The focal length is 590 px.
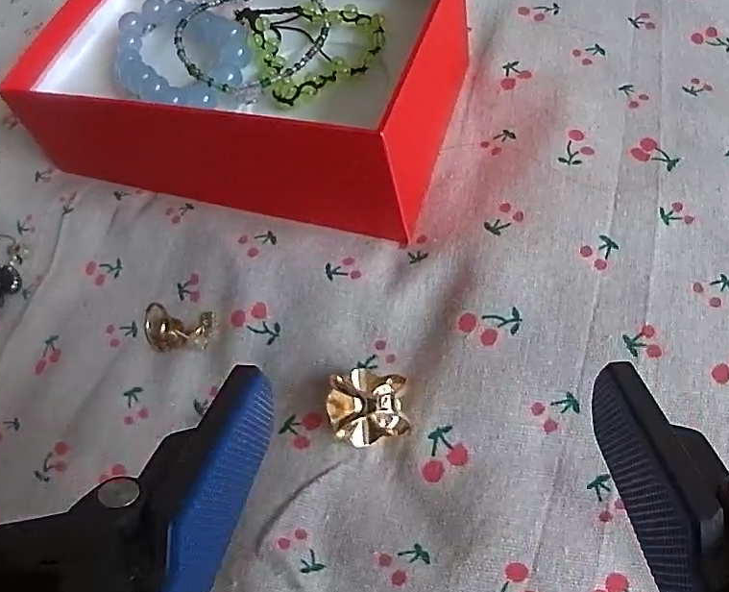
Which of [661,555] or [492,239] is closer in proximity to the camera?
[661,555]

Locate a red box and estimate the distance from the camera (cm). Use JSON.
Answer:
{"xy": [240, 161], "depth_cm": 18.8}

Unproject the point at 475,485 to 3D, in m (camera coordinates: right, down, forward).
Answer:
(0.030, 0.054, 0.159)

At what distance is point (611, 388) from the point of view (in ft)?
0.334

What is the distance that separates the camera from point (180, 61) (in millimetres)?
210

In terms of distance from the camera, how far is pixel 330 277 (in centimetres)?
19.9

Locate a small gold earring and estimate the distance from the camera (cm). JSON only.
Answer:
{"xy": [178, 327], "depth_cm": 20.5}

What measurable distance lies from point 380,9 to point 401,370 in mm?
130

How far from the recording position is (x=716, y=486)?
0.235 feet

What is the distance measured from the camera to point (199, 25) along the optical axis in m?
0.209

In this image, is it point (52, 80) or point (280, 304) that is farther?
point (52, 80)

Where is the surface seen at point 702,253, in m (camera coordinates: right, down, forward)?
(0.110, -0.012, 0.170)

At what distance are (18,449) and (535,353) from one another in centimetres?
18.7

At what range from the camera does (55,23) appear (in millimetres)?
222

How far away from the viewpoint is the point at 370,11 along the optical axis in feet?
0.662

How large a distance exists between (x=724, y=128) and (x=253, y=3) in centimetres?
19.3

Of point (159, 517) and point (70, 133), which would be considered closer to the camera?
point (159, 517)

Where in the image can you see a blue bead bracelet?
(173, 61)

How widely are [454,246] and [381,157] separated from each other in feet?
0.150

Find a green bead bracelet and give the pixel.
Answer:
(327, 70)

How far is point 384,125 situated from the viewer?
153 mm
